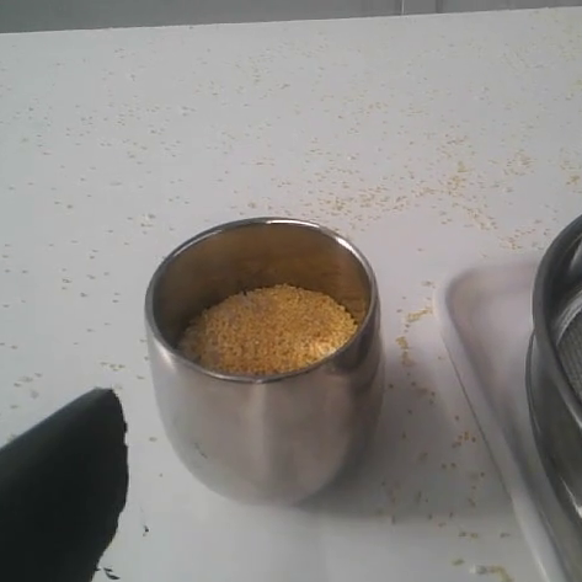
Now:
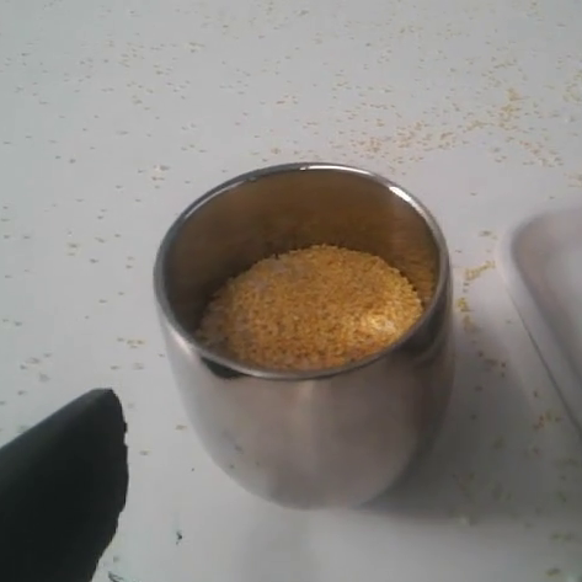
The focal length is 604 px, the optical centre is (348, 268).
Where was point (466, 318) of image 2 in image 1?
[405, 354]
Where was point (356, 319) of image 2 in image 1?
[305, 345]
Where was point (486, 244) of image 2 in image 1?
[427, 292]
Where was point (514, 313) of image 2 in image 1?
[444, 350]
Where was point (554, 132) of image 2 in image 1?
[493, 200]
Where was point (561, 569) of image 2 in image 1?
[465, 560]
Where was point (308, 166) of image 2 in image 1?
[273, 220]
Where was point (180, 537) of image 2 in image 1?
[146, 529]
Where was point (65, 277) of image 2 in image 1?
[59, 307]
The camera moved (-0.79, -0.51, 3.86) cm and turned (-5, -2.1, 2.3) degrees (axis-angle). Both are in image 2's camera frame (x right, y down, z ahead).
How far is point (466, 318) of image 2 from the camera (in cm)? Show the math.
Match in image 1: (405, 354)
Lens distortion: small
With the camera's turn undone = (405, 354) rotated by (5, 2.1, -2.3) degrees = (429, 298)
Disparity in x = 429 - 466 = -37 px
Pixels from centre = 429 - 348 = 81 px
Depth = (focal length * move right - pixels from centre * move ahead) / disparity = (604 * (-0.79) - 81 * 3.86) / (-37) = (-477.16 - 312.66) / (-37) = -789.82 / (-37) = 21.3 cm
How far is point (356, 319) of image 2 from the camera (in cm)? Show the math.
Match in image 1: (305, 345)
Lens distortion: small
With the camera's turn undone = (305, 345) rotated by (5, 2.1, -2.3) degrees = (329, 293)
Disparity in x = 329 - 356 = -27 px
Pixels from centre = 329 - 348 = -19 px
Depth = (focal length * move right - pixels from centre * move ahead) / disparity = (604 * (-0.79) - (-19) * 3.86) / (-27) = (-477.16 - (-73.34)) / (-27) = -403.82 / (-27) = 15.0 cm
